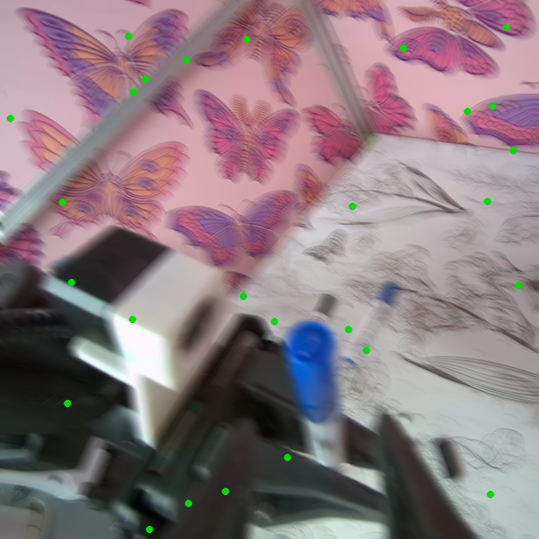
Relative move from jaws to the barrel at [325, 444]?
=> 0.2 inches to the right, 0.6 inches down, 0.3 inches forward.
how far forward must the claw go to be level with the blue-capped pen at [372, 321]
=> About 12.4 inches.
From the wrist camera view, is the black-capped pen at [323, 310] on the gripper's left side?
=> No.
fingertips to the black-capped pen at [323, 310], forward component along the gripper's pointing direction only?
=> About 14.8 inches.
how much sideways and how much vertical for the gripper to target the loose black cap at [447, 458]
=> 5.7 inches to the right, 9.2 inches down.
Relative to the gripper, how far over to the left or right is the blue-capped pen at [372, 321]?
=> 3.7 inches to the right.
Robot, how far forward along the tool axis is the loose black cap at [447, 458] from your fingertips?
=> About 5.4 inches.
